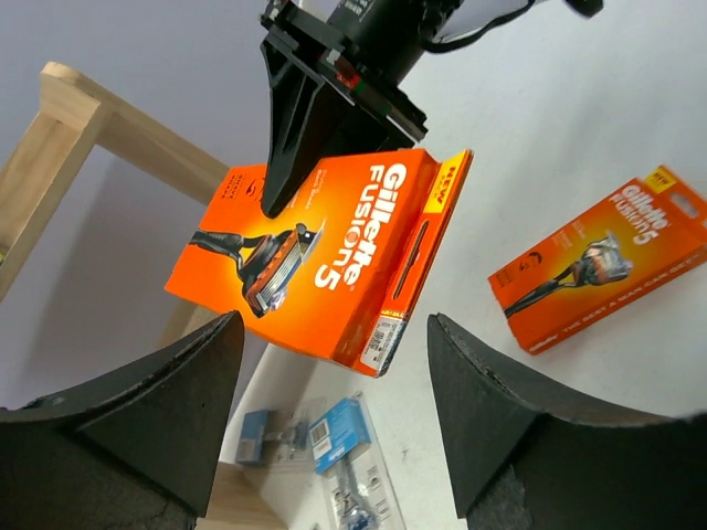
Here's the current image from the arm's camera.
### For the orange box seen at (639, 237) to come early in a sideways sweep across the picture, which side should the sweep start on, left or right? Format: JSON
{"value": "right"}

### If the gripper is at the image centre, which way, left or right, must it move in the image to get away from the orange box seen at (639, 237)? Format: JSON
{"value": "left"}

